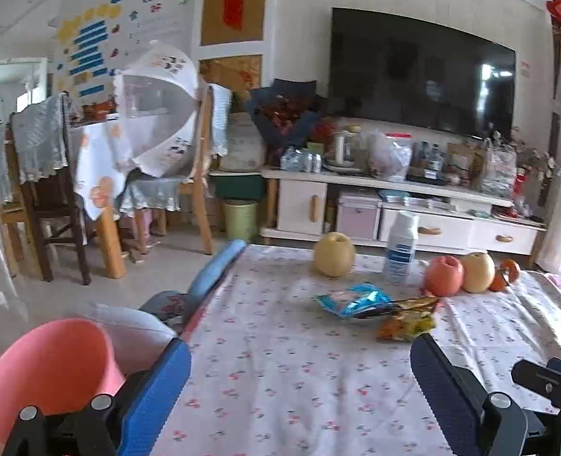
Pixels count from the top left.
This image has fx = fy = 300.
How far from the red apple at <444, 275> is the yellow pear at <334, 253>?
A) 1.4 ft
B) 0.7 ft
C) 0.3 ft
B) 0.7 ft
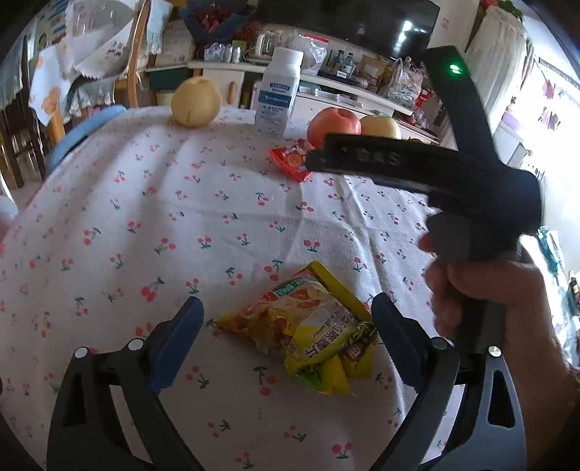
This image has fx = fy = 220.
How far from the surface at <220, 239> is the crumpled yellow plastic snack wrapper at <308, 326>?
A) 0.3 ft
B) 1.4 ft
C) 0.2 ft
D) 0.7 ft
A) 0.3 ft
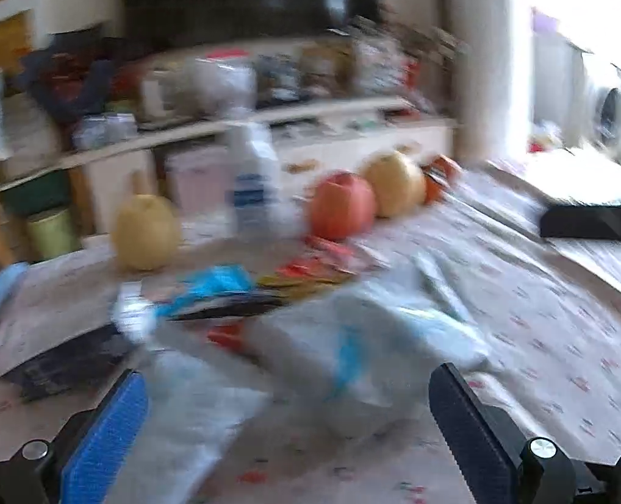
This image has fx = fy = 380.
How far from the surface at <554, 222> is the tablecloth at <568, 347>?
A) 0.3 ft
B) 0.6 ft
B) 0.6 ft
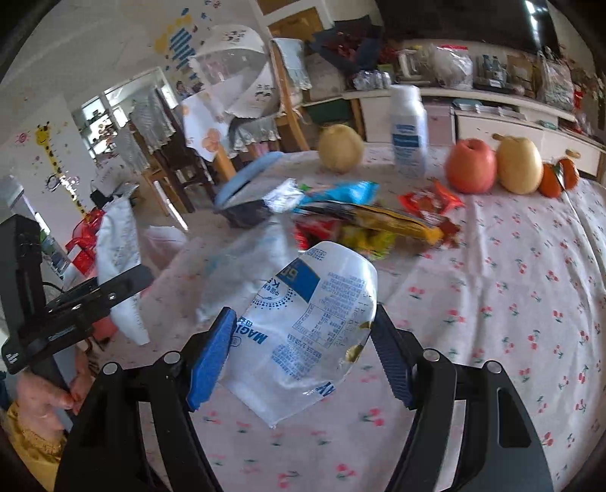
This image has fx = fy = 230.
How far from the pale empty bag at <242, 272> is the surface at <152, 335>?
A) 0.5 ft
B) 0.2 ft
A) 0.5 ft
